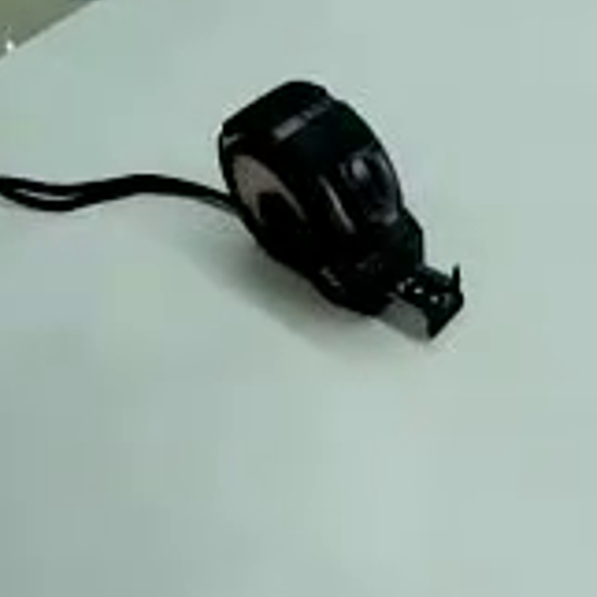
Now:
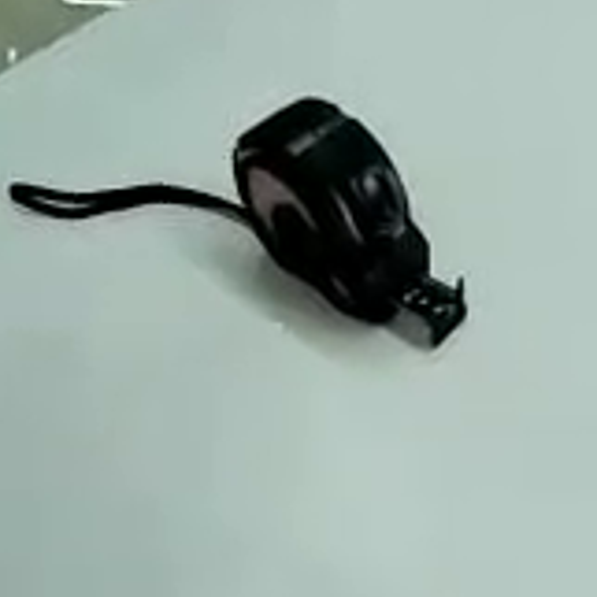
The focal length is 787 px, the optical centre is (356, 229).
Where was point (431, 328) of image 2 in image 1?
[427, 318]
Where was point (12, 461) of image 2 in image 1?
[0, 462]
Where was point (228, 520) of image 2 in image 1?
[218, 521]
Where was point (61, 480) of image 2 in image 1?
[48, 481]
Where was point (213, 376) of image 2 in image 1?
[203, 371]
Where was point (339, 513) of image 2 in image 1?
[333, 513]
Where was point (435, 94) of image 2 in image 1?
[430, 78]
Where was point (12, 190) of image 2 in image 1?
out of view
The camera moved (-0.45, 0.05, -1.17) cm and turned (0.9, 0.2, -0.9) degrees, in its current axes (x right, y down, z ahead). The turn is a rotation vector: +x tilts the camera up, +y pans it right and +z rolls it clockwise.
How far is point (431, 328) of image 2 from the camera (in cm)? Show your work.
Match in image 1: (427, 318)
Lens distortion: small
Without the rotation = (427, 318) rotated by (-0.9, -0.2, 0.9) degrees = (423, 332)
Disparity in x = 423 - 431 = -8 px, too small to triangulate
Depth ≈ 33.8 cm
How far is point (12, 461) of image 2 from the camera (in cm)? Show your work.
Match in image 1: (0, 462)
Lens distortion: too large to triangulate
Depth ≈ 32.3 cm
